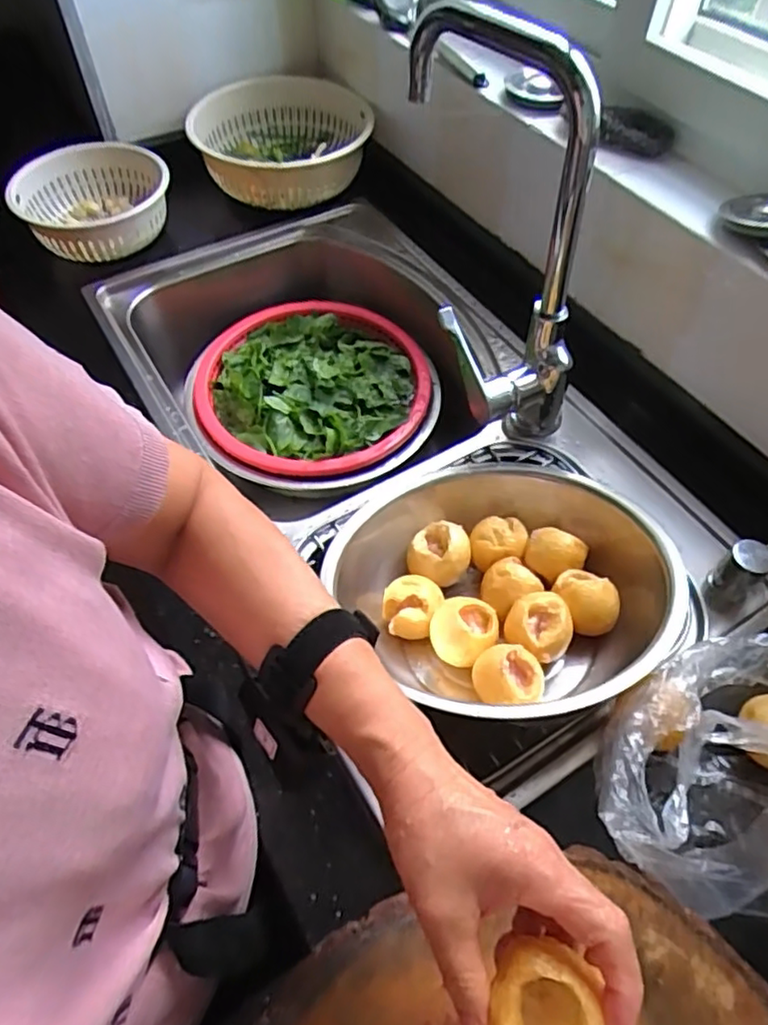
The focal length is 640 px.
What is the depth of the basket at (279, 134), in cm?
100.2
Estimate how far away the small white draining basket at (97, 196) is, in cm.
92.3
